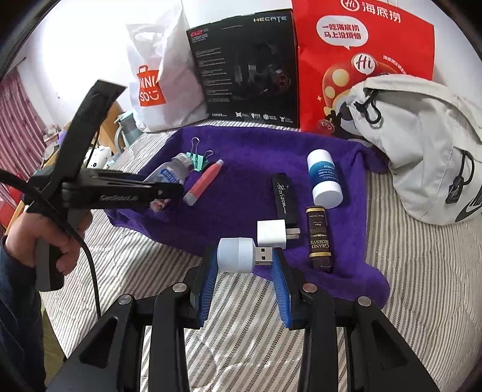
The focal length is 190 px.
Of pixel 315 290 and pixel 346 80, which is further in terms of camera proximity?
pixel 346 80

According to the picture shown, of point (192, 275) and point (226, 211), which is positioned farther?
point (226, 211)

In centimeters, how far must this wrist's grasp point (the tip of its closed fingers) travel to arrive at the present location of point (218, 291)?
8.1

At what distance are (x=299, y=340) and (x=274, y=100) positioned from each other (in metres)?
0.370

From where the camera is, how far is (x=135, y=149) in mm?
417

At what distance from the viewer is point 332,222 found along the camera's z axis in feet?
0.660

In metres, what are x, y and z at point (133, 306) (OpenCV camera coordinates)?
(-0.049, 0.045, 0.062)

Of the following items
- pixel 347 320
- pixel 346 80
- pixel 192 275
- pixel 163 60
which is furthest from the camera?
pixel 163 60

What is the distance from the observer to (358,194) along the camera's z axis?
7.34 inches

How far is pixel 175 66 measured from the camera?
279 mm

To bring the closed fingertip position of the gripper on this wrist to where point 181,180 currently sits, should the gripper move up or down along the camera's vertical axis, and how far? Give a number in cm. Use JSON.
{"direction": "up", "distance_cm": 6.7}

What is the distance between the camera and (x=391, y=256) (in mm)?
163

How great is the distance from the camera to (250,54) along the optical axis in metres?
0.246

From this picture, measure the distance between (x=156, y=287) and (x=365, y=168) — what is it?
340 mm

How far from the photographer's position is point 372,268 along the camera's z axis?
127 mm

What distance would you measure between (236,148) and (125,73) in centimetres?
68.1

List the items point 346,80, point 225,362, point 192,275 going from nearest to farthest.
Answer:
point 192,275 → point 225,362 → point 346,80

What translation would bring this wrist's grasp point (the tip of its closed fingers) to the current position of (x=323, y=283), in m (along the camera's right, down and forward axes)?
(0.064, 0.028, 0.005)

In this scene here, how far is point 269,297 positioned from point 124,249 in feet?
0.721

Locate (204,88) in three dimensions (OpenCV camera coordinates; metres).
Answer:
(-0.089, -0.258, 0.343)

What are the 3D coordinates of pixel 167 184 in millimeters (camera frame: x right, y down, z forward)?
(-86, -23, 193)

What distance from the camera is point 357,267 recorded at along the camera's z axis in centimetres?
13.3

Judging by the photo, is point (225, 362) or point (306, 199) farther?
point (306, 199)

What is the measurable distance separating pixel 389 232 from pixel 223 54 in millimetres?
395

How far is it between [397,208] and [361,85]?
0.567 feet

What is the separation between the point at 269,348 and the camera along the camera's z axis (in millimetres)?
137

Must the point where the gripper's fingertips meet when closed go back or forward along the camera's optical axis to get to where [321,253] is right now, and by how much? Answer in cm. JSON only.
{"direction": "forward", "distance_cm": 4.2}
